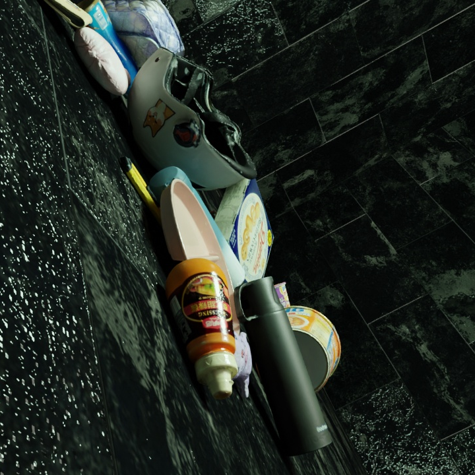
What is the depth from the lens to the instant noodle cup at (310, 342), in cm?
103.3
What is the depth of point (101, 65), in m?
0.960
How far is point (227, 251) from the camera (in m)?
0.918
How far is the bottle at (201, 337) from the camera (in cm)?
61.0
